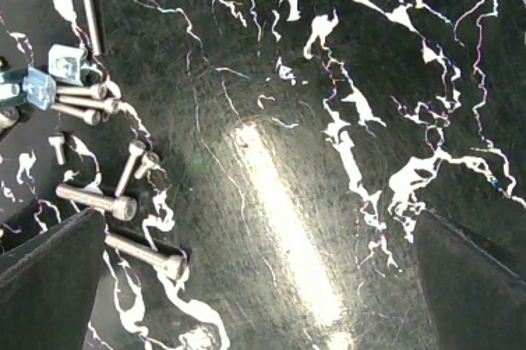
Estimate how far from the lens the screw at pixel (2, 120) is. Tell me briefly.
The range from the camera to the screw at pixel (2, 120) is 30.1 cm.

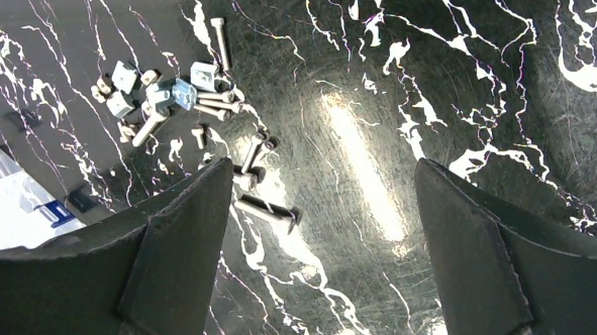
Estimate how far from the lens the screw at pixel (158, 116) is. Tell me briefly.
The range from the camera to the screw at pixel (158, 116) is 29.5 cm.

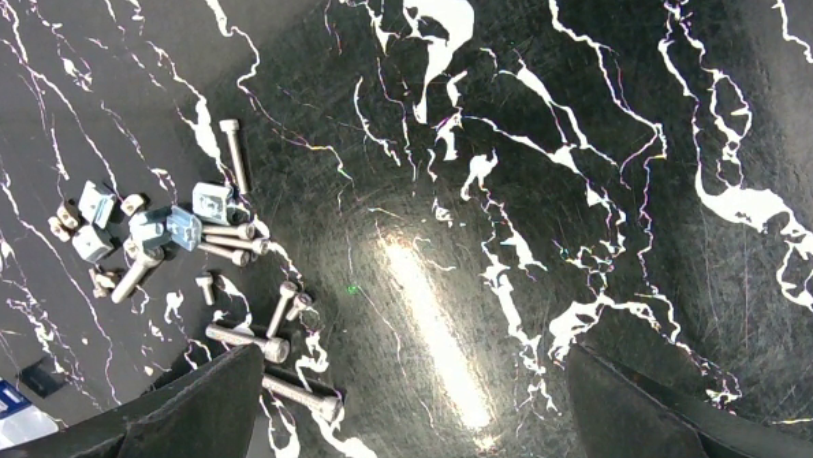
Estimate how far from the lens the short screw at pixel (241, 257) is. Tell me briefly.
The range from the camera to the short screw at pixel (241, 257) is 27.0 cm.

